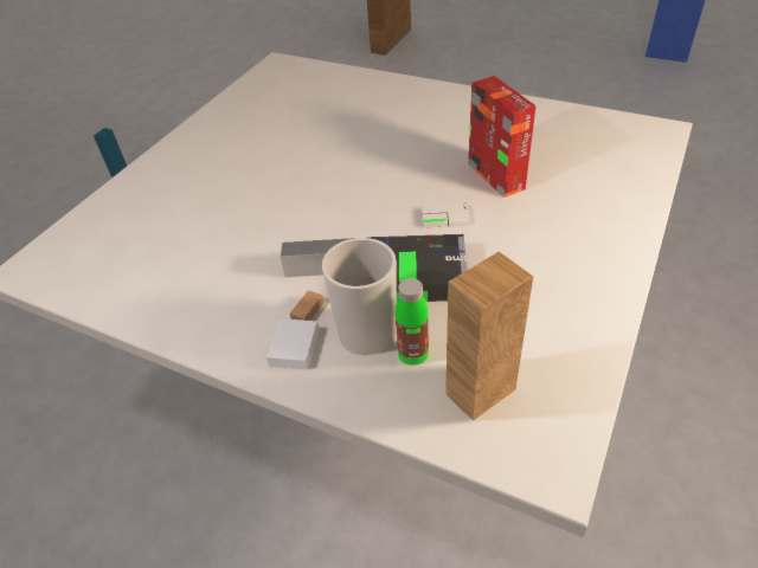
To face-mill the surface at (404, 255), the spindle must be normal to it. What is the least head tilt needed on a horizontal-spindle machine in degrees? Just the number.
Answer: 90
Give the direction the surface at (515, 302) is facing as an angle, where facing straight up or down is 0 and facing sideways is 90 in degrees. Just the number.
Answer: 90
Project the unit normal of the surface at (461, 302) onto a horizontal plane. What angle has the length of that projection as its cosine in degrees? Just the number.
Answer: 0
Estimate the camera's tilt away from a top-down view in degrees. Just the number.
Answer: 45
